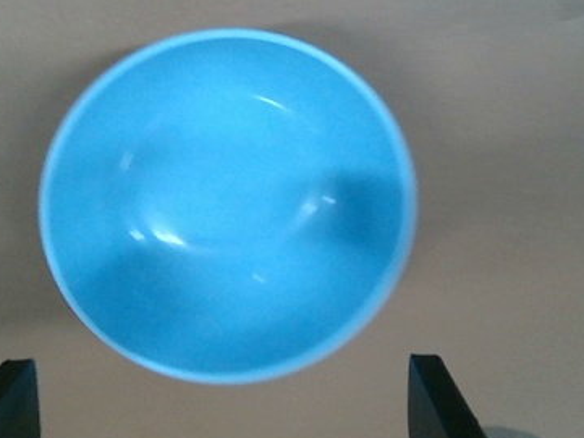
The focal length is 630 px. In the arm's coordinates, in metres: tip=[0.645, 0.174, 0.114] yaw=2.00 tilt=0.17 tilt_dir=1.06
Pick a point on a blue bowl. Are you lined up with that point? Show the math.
Blue bowl: at (225, 210)
Where the gripper would land: (216, 222)
Gap right in the picture ≈ 0.004 m
Gap up in the picture ≈ 0.005 m
Picture right, in the arm's axes = (cos(yaw), sin(yaw)) = (cos(2.00), sin(2.00)) = (-0.416, 0.909)
Picture up, in the arm's axes = (-sin(yaw), cos(yaw)) = (-0.909, -0.416)
Move = gap right · picture right + gap up · picture up = 0.004 · (-0.416, 0.909) + 0.005 · (-0.909, -0.416) = (-0.006, 0.002) m
Goal = tip + move = (0.645, 0.174) + (-0.006, 0.002) = (0.639, 0.176) m
Length of the move = √((-0.006)² + 0.002²) = 0.006 m
Lined up (within 0.02 m)? 0.006 < 0.02, so yes
